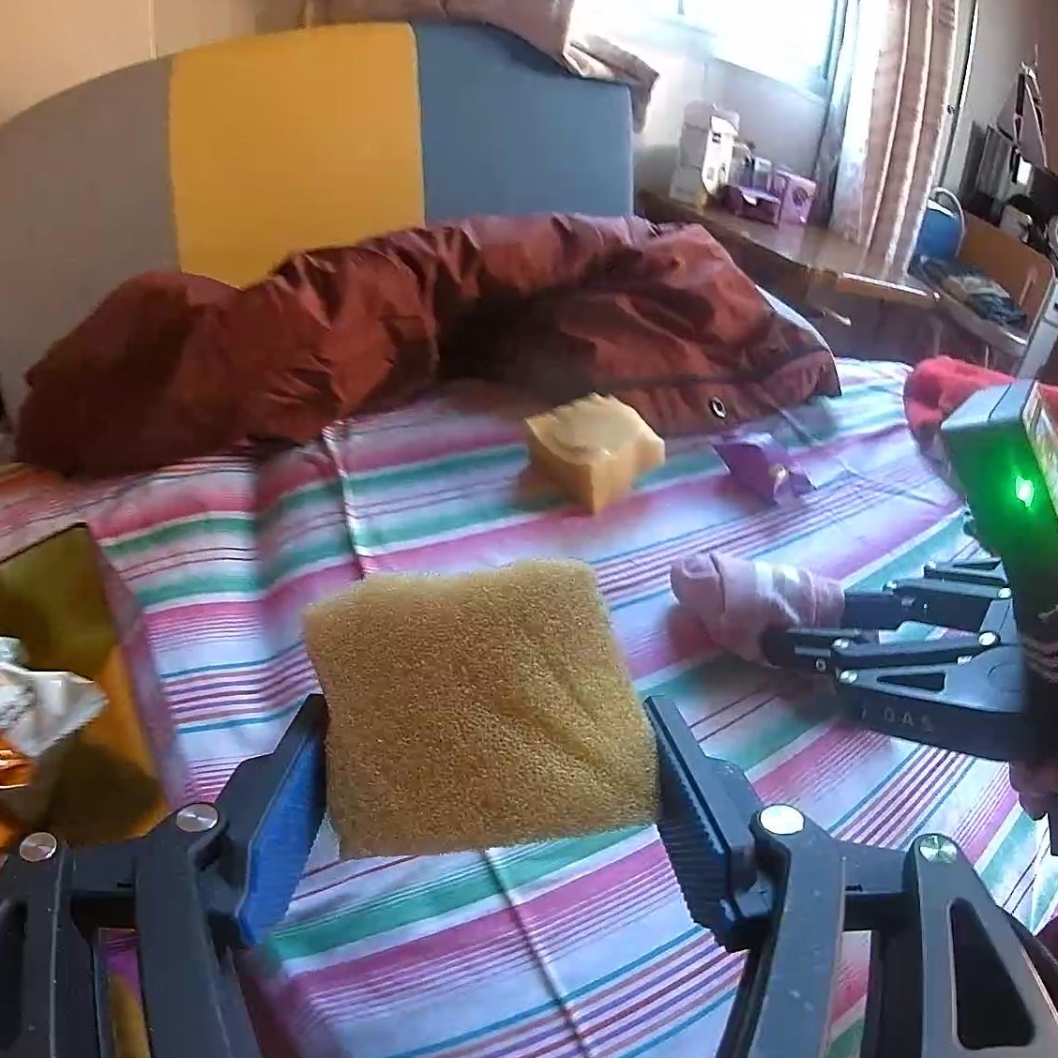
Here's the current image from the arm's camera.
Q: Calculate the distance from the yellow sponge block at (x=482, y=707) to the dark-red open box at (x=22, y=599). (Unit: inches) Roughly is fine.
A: roughly 10 in
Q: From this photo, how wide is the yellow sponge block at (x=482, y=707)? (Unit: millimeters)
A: Probably around 58 mm.
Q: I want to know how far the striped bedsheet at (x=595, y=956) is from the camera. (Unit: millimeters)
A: About 163 mm.
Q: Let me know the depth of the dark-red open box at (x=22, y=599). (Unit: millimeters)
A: About 223 mm from the camera.
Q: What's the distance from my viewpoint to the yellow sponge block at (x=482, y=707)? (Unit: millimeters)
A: The depth is 101 mm.
